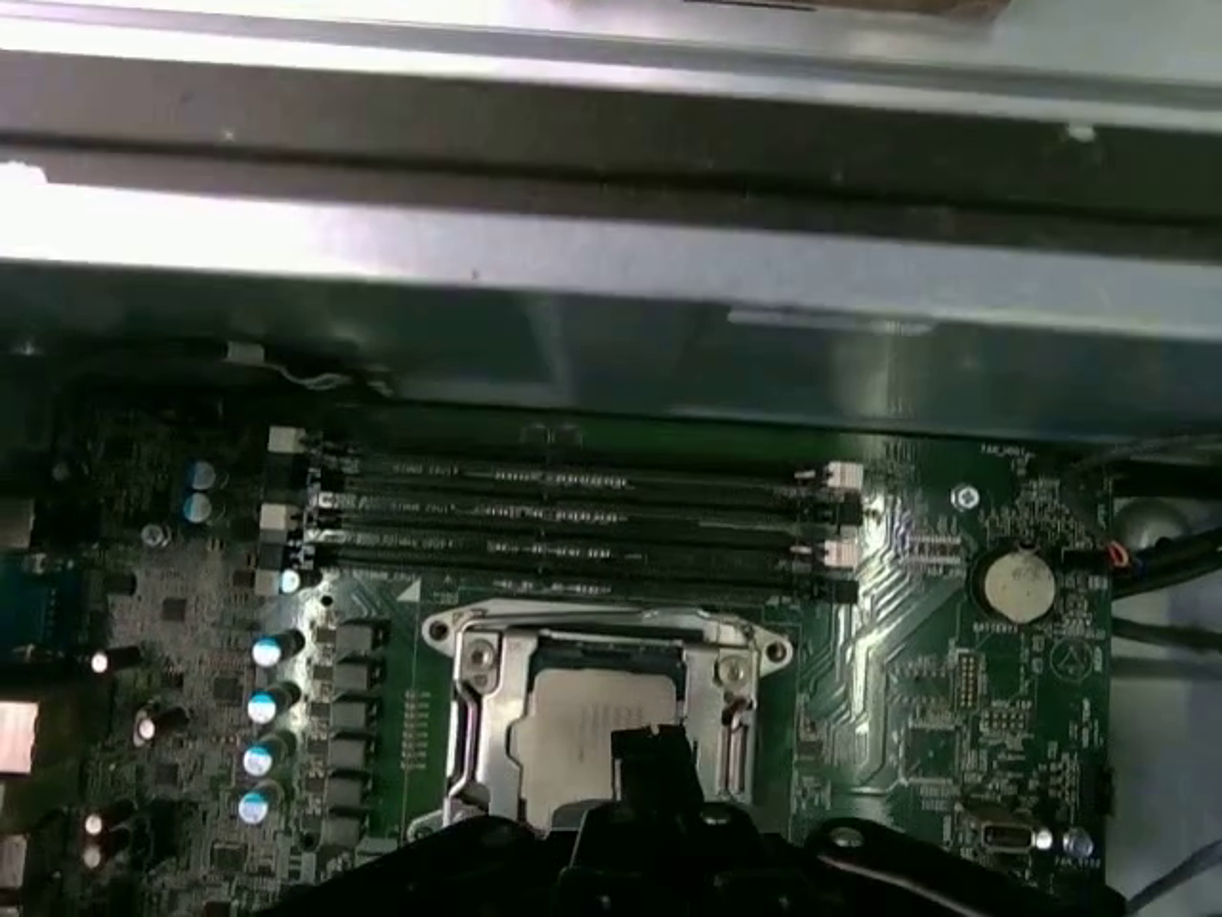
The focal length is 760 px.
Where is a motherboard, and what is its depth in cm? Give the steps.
Pixel: (329, 593)
Endpoints: (111, 655), (1108, 655)
Size in the image = 1108 - 111 = 997 px
Real size ≈ 27.7 cm
Distance = focal length × real size / size in the image = 760 × 27.7 / 997 = 21.1 cm
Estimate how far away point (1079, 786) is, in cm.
21.1
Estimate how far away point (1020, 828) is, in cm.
19.7
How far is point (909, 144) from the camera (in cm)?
6.6
